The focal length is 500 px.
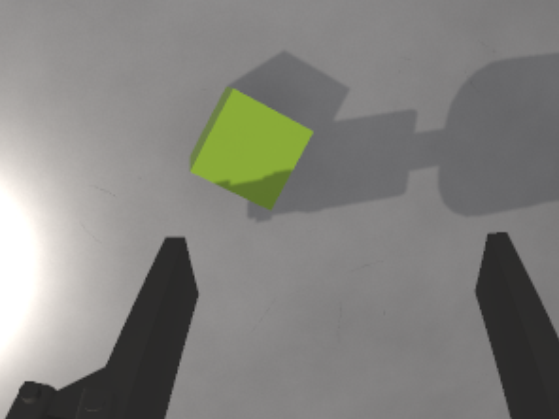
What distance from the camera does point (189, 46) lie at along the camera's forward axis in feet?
0.517

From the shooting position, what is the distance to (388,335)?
0.660ft

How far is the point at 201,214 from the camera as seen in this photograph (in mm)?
173

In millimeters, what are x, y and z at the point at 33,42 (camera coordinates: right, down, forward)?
(-83, -54, 147)

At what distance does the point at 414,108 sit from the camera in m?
0.177

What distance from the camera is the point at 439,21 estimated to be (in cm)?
17.0

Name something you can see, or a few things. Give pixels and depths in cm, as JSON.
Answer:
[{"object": "block", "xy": [248, 148], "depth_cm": 14.3}]

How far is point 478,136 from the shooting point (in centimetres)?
18.5

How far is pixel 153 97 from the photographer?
0.160m

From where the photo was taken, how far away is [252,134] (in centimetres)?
14.2

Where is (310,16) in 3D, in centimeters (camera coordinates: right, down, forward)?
(1.0, -6.6, 16.2)

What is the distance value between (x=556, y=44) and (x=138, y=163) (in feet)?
0.572
